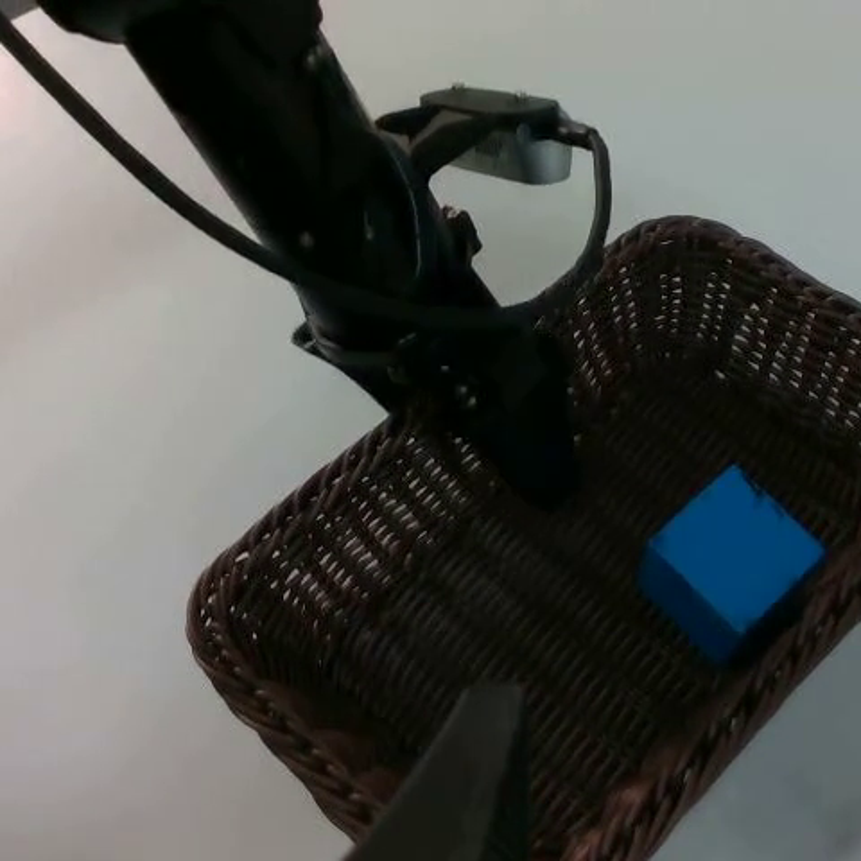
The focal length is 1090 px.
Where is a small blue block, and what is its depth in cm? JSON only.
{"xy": [730, 551], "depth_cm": 41.5}
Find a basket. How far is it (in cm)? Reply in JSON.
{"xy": [400, 583], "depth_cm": 47.0}
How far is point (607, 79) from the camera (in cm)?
65.8
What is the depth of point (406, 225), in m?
0.366
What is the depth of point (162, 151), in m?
0.632
